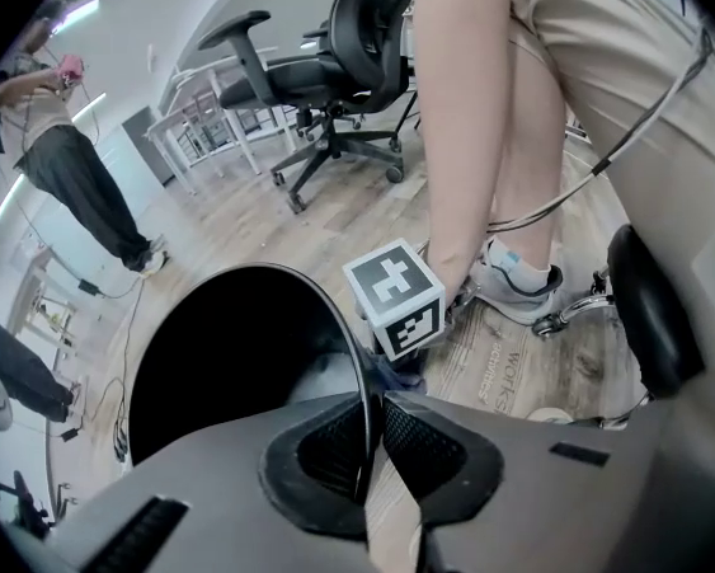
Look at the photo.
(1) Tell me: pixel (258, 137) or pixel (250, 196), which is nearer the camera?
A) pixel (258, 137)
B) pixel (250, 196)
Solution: B)
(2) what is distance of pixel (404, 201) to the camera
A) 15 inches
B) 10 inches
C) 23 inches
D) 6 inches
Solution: C)
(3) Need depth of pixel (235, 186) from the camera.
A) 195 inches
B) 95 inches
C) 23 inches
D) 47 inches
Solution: D)
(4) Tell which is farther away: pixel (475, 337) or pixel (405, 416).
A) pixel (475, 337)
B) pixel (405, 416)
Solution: A)
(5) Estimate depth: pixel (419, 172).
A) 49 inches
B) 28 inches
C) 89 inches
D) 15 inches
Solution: B)
